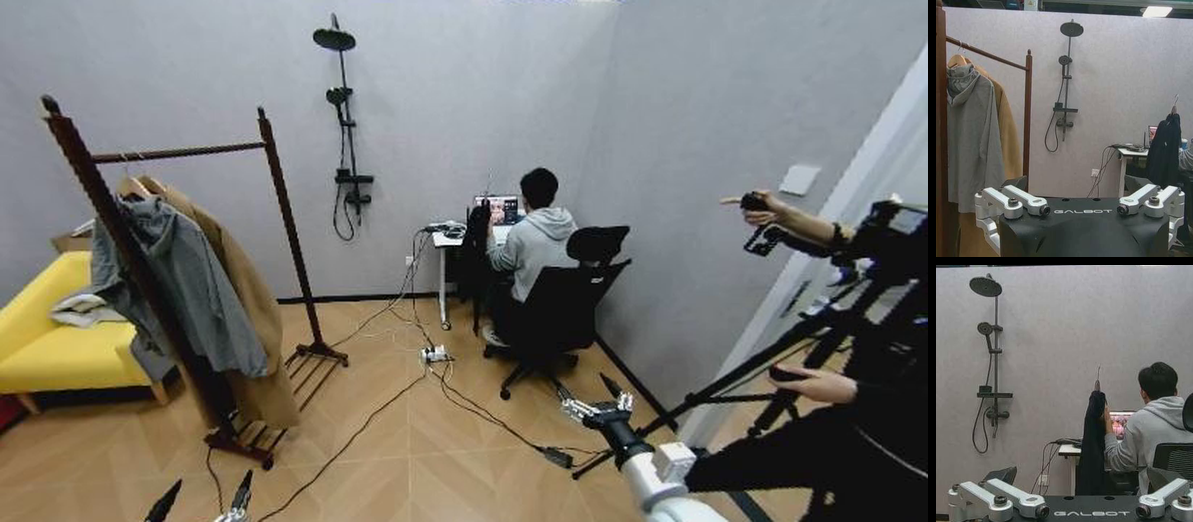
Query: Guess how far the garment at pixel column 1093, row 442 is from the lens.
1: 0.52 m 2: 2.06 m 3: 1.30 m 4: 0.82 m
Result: 3: 1.30 m
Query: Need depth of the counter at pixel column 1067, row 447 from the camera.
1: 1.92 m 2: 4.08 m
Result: 1: 1.92 m
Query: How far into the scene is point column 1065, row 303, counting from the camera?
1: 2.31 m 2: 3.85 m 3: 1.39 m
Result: 1: 2.31 m
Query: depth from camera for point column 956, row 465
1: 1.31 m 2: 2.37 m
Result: 2: 2.37 m
